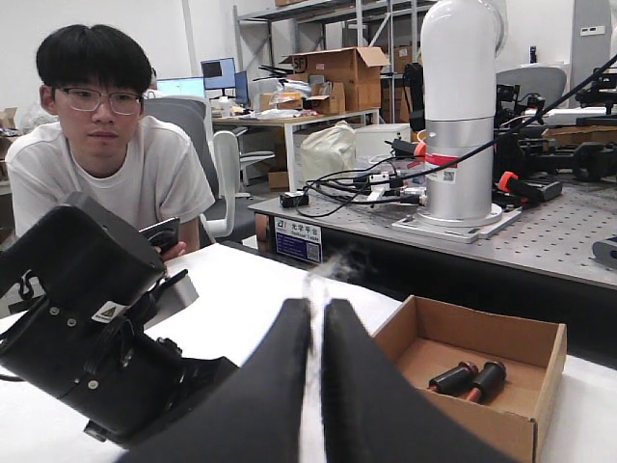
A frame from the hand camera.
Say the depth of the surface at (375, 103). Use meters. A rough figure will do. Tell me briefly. The camera sees the surface at (375, 103) at a depth of 3.3 m.
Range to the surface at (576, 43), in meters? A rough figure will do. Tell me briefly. The camera sees the surface at (576, 43) at a depth of 3.8 m.
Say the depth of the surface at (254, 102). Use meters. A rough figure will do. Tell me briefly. The camera is separated from the surface at (254, 102) by 3.3 m.
